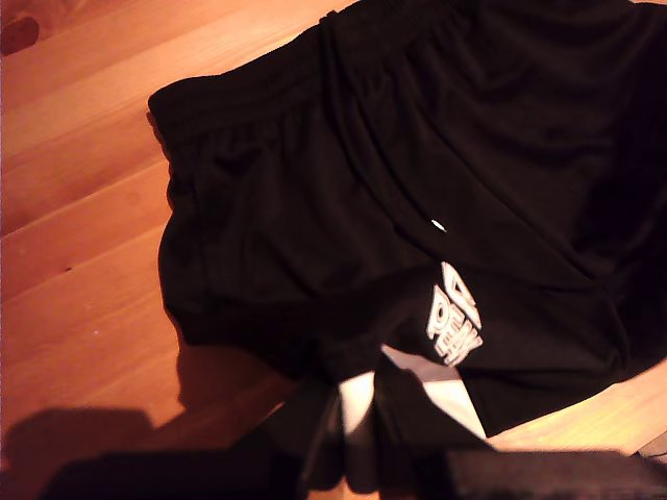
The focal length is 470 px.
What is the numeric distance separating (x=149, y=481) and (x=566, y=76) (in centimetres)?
43.4

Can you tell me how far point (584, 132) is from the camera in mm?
389

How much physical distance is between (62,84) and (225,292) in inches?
8.82

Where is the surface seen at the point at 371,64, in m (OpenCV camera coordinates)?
(0.021, -0.159, 0.385)

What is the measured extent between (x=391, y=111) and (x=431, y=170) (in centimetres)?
6.0

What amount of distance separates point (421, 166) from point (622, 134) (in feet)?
0.56

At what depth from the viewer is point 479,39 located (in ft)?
1.28

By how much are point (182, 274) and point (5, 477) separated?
0.601 ft

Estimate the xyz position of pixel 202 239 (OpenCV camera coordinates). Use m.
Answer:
(-0.106, -0.015, 0.351)

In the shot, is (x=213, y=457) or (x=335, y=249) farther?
(x=335, y=249)

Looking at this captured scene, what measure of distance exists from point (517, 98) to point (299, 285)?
0.778 feet

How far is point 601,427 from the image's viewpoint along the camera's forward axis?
1.157 feet

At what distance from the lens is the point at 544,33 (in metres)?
0.39

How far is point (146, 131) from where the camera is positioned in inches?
14.96

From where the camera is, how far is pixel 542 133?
38.6 cm

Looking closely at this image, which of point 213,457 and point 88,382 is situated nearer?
point 213,457

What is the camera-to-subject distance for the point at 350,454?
0.337 feet

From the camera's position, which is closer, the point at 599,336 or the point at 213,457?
the point at 213,457

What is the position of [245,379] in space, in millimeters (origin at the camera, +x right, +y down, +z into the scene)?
(-73, 89, 346)

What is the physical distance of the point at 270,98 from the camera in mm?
378

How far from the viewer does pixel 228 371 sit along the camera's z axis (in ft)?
1.14
